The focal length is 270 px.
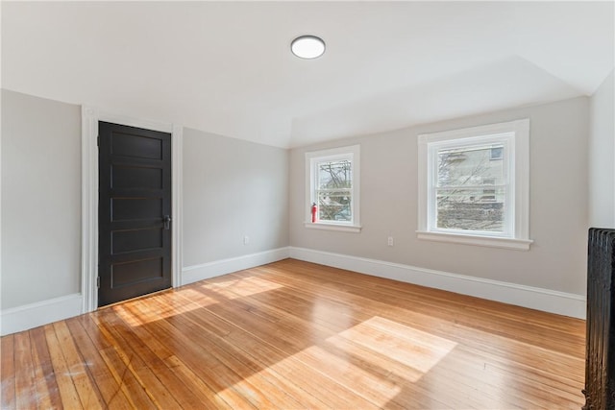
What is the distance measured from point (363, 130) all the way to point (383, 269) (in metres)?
2.10

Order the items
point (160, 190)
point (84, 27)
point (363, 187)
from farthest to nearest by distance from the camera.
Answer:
point (363, 187) → point (160, 190) → point (84, 27)

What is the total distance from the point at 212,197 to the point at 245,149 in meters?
0.98

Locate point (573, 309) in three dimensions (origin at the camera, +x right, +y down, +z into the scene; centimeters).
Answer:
(259, 102, 259)

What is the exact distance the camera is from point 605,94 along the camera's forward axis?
2160 mm

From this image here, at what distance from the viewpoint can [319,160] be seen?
4.80 metres

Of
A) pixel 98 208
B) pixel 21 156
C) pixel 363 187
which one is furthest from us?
pixel 363 187

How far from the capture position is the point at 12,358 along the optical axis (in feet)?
6.38

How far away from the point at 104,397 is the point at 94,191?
2048 mm

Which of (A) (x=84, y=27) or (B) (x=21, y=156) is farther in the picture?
(B) (x=21, y=156)

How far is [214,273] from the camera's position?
3936 millimetres

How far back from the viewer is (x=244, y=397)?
1.58m

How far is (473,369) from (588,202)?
6.70 feet

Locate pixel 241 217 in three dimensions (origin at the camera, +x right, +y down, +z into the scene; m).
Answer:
(-1.07, 0.20, 4.33)

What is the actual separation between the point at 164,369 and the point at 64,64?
8.74 feet

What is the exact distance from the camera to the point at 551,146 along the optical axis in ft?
8.87

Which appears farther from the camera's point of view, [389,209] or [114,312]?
[389,209]

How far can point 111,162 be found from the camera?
2916 mm

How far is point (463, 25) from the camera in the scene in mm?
1977

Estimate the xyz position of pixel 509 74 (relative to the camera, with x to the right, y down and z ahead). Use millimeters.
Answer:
(1912, -1236, 2506)

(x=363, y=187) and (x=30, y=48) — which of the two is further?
(x=363, y=187)

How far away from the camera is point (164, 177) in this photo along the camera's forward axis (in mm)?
3381

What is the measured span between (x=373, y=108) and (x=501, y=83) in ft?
4.52
